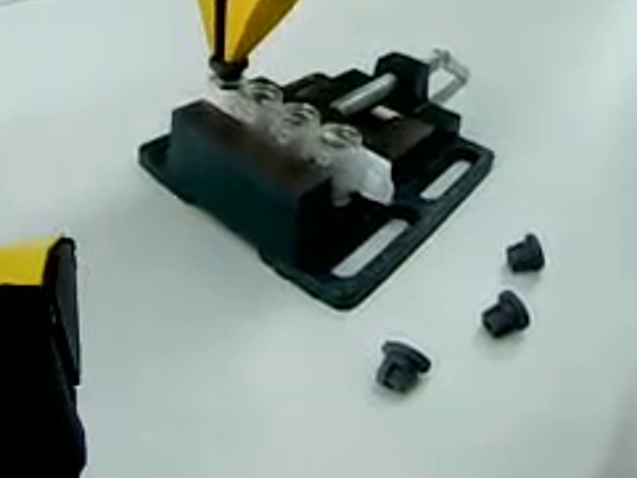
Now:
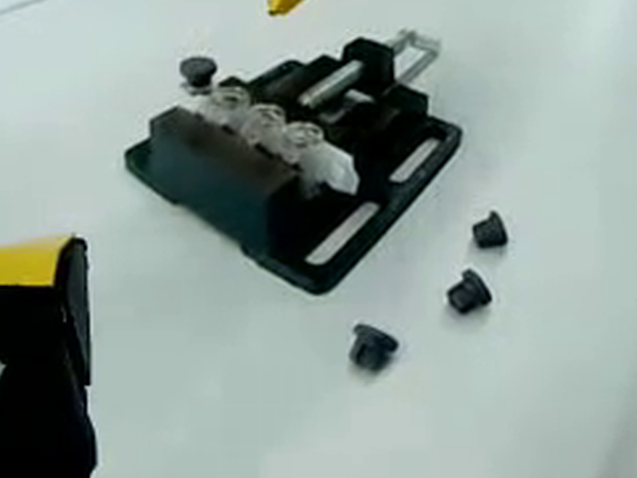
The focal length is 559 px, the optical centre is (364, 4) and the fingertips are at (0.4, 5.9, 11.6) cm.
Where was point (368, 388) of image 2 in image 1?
[396, 407]
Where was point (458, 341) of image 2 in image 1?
[492, 364]
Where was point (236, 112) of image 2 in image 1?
[267, 109]
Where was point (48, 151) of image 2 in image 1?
[58, 139]
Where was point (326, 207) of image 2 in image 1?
[355, 218]
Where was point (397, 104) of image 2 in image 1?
[431, 121]
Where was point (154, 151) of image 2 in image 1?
[173, 147]
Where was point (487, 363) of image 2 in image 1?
[520, 386]
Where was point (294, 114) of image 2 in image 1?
[329, 116]
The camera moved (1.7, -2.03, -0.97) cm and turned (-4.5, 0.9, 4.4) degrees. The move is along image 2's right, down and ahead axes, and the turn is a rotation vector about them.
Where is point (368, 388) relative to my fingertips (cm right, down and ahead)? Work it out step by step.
In image 1: (396, 407)
Lens distortion: too large to triangulate
Estimated depth ≈ 17.6 cm
Right of the camera ≈ 0.1 cm
Down from the camera ≈ 14.7 cm
From the fingertips = (right, down, depth) - fingertips = (0.1, 14.7, 17.6) - (0.4, 5.9, 11.6) = (-0.3, 8.8, 6.0) cm
Is that point where the fingertips would close? no
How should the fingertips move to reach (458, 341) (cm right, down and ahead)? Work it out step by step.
In image 1: (492, 364)
Lens distortion: too large to triangulate
Estimated depth ≈ 19.9 cm
Right of the camera ≈ 3.9 cm
Down from the camera ≈ 14.0 cm
From the fingertips = (right, down, depth) - fingertips = (3.9, 14.0, 19.9) - (0.4, 5.9, 11.6) = (3.5, 8.1, 8.3) cm
Is that point where the fingertips would close? no
